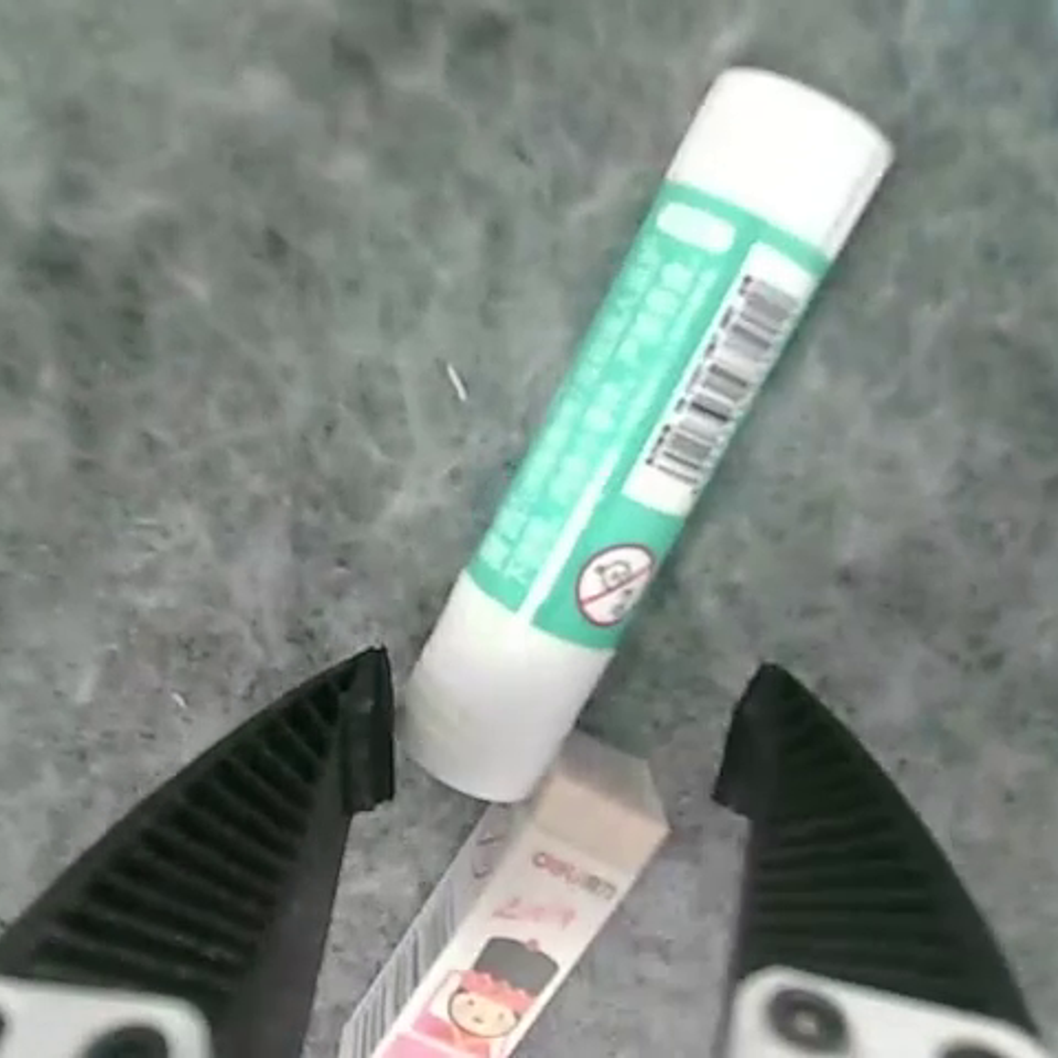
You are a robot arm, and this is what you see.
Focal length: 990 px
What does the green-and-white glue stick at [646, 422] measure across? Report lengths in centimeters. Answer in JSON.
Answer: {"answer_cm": 2.0}
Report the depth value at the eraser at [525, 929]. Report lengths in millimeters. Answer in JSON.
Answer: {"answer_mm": 124}
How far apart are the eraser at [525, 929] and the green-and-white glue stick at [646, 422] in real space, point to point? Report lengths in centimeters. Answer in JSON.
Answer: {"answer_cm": 6.5}
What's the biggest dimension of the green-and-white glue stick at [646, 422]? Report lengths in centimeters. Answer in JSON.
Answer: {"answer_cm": 8.4}
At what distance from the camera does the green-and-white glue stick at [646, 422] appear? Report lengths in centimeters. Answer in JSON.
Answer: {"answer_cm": 10.5}
